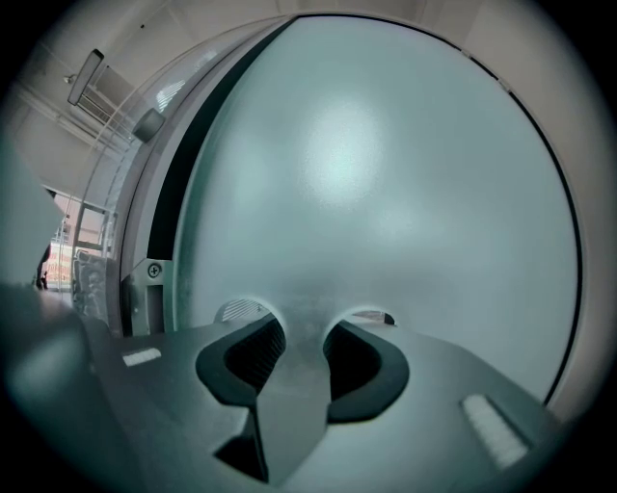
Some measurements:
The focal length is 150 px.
| lens-to-pixel [385, 188] distance | 0.096 metres |
| estimated depth of pixel [415, 141] | 0.095 metres |
| dist pixel [392, 223] to pixel [353, 139] | 0.073 metres |
| depth to pixel [363, 165] | 0.098 metres |
| depth reading for pixel [335, 221] | 0.097 metres |
| pixel [353, 139] depth | 0.099 metres |
| pixel [389, 240] z distance from camera | 0.094 metres |
